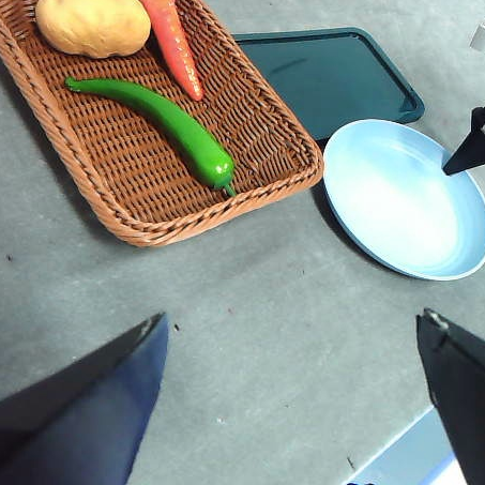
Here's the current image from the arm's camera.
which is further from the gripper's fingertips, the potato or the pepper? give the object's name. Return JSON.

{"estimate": "potato"}

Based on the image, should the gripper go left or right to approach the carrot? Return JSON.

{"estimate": "left"}

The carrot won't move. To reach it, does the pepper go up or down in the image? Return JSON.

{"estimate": "up"}

